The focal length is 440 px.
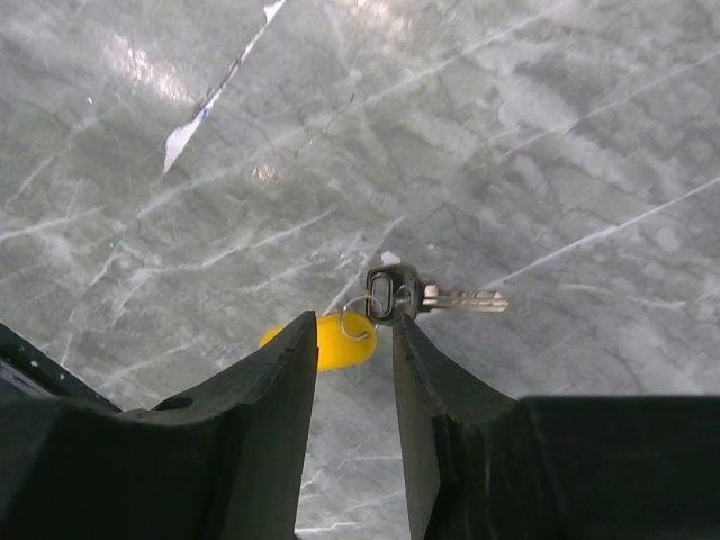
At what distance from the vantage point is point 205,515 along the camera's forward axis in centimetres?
6.1

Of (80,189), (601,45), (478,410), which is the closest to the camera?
(478,410)

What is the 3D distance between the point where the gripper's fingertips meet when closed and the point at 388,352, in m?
0.04

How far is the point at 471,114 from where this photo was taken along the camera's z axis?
0.486ft

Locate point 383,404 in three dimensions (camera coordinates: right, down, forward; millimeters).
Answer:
(6, 57, 185)

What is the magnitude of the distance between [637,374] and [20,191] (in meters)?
0.25

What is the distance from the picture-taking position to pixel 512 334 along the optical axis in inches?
6.73

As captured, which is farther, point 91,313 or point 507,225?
point 91,313

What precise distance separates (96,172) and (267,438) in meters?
0.14

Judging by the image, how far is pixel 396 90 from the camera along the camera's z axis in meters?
0.15

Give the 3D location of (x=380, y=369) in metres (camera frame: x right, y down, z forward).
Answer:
(0.005, 0.041, 0.180)

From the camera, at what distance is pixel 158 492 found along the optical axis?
0.161ft

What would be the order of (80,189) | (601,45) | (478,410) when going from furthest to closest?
(80,189) > (601,45) > (478,410)

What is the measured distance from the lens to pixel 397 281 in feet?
0.55

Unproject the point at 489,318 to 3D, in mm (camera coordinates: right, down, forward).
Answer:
(47, 20, 170)

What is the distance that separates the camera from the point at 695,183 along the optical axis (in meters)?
0.15

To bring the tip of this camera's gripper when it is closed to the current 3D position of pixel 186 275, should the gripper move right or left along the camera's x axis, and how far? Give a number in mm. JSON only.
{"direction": "left", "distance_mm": 67}

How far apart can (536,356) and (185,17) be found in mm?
175

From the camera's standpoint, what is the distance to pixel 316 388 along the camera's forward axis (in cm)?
18.5

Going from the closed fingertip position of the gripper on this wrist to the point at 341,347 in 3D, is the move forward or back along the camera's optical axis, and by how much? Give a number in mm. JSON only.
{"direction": "forward", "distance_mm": 25}

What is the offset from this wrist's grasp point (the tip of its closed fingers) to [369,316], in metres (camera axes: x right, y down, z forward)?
(0.006, 0.001, 0.023)

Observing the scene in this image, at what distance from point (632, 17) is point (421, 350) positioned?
123 millimetres

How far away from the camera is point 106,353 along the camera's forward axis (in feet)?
0.62

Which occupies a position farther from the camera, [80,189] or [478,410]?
[80,189]

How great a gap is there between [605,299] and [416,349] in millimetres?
95

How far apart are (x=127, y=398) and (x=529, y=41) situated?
212 millimetres

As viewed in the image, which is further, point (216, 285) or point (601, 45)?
point (216, 285)
